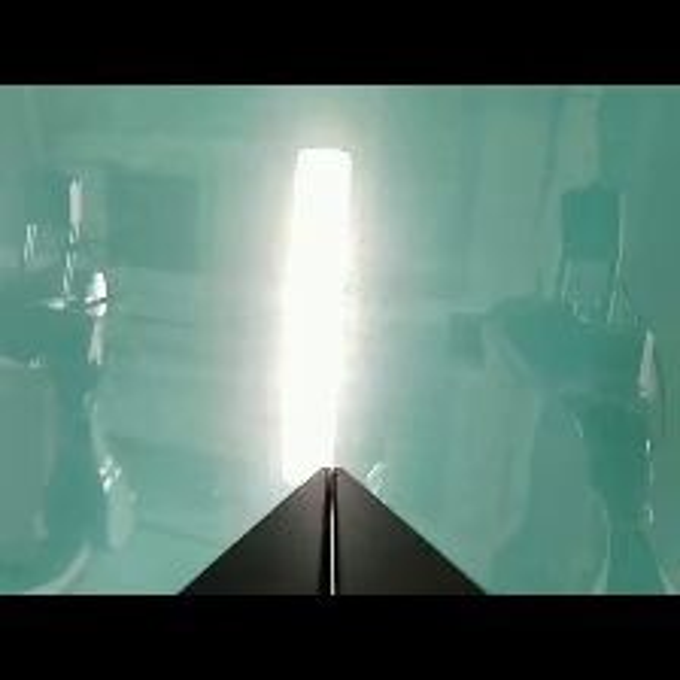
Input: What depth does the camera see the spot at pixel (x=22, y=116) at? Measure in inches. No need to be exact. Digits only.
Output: 13
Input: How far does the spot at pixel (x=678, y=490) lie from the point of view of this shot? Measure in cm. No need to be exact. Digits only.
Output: 27
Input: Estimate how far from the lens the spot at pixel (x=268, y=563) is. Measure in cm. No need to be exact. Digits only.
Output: 11
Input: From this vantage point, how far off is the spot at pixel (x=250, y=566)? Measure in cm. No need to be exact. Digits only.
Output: 11
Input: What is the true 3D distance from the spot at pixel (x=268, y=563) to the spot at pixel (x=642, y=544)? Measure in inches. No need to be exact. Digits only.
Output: 9
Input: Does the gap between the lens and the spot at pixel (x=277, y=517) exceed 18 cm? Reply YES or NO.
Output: NO
